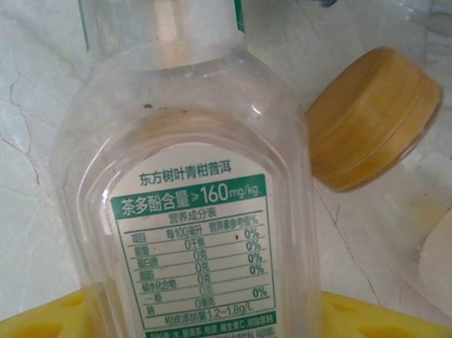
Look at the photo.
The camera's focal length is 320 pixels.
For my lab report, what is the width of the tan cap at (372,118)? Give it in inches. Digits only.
1.4
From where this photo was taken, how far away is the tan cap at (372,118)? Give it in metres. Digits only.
0.078
